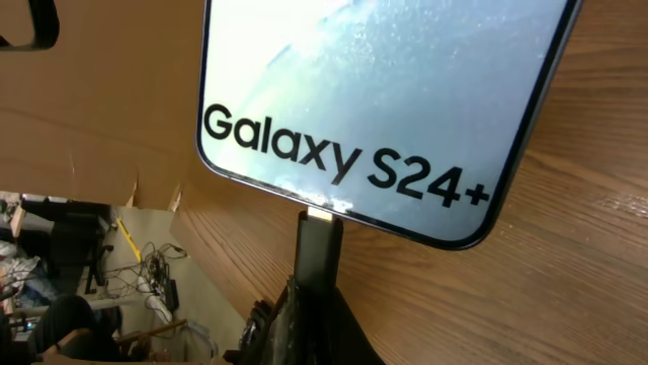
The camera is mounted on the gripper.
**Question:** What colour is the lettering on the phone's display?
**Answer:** The lettering is black.

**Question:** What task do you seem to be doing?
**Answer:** I seem to be plugging a connector into the bottom edge of a phone, or unplugging it.

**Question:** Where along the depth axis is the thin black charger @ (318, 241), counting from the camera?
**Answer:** about 3.3 inches

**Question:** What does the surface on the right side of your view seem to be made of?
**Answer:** It seems to be made of wood, or something with a wood-grain finish.

